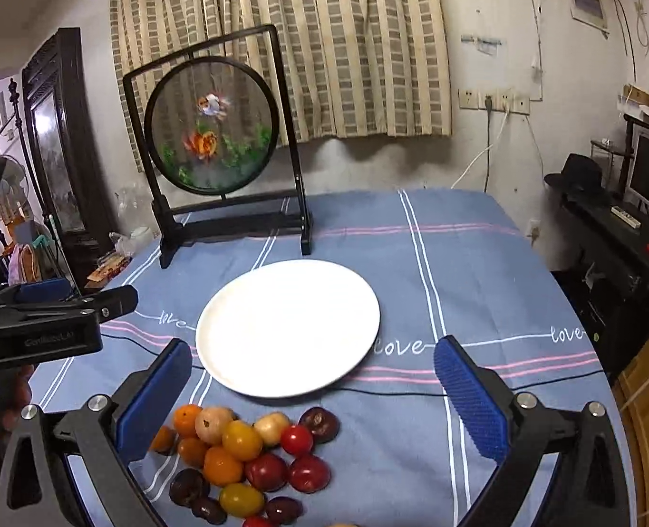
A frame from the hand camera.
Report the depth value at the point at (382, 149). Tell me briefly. 111.2 cm.
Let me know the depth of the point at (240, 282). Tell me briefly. Estimated at 46.6 cm.
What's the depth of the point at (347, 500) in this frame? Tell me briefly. Looks like 20.6 cm.
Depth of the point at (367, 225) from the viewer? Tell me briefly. Estimated at 60.6 cm.
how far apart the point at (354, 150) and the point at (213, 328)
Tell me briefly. Somewhere around 96.3 cm.
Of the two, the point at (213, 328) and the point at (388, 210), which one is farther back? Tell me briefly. The point at (388, 210).
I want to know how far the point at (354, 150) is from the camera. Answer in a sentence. I'd estimate 113.2 cm.
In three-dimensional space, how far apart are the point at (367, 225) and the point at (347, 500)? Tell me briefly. 50.6 cm
